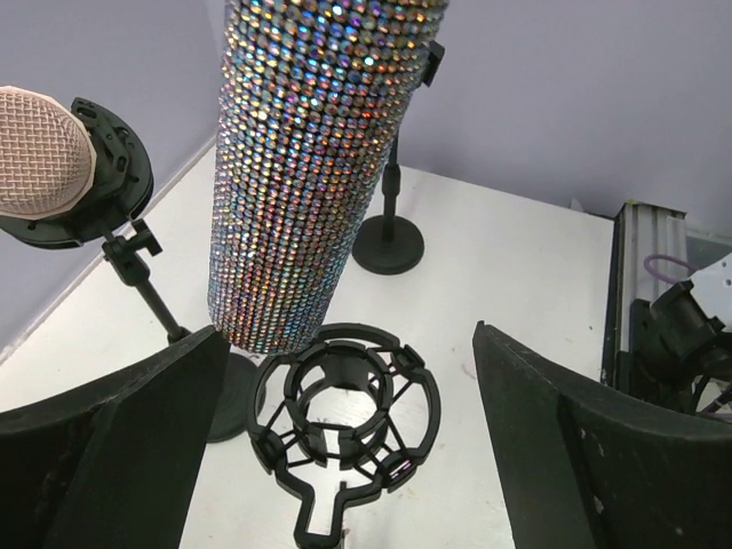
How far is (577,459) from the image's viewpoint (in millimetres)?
76

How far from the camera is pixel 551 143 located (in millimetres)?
711

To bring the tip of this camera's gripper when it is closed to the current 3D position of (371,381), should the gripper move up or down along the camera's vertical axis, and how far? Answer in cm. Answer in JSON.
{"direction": "down", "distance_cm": 3.4}

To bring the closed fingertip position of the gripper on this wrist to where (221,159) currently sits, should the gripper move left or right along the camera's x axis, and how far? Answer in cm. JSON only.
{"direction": "left", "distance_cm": 2.4}

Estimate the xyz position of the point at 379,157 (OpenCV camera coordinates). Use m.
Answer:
(0.002, -0.025, 0.091)

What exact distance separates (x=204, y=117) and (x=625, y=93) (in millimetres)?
690

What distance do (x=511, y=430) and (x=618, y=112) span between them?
2.236 feet

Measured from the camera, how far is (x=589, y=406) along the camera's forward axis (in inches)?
3.16

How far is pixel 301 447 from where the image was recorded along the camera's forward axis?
0.208 metres

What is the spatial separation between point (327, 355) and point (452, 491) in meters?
0.326

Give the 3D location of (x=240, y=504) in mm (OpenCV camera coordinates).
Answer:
(-134, 235, 463)

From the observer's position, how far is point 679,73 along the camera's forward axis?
22.74 inches

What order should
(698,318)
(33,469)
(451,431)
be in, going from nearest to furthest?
1. (33,469)
2. (698,318)
3. (451,431)

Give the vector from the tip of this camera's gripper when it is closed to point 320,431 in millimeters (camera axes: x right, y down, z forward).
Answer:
(-16, 50, 54)

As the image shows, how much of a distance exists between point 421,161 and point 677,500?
814 millimetres

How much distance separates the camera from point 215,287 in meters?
0.119

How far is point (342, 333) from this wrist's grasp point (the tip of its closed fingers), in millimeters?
96

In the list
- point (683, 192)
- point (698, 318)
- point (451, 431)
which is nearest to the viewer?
point (698, 318)

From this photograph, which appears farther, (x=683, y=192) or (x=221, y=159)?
(x=683, y=192)

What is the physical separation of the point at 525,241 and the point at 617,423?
658 mm

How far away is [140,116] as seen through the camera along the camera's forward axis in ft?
2.225

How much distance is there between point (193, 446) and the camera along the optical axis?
0.122 m

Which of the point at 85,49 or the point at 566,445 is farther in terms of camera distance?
the point at 85,49

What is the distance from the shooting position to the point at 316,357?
0.228 metres

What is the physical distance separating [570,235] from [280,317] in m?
0.677

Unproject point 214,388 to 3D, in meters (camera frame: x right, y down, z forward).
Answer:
(-0.048, 0.034, 0.139)

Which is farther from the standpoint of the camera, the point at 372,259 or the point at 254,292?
the point at 372,259
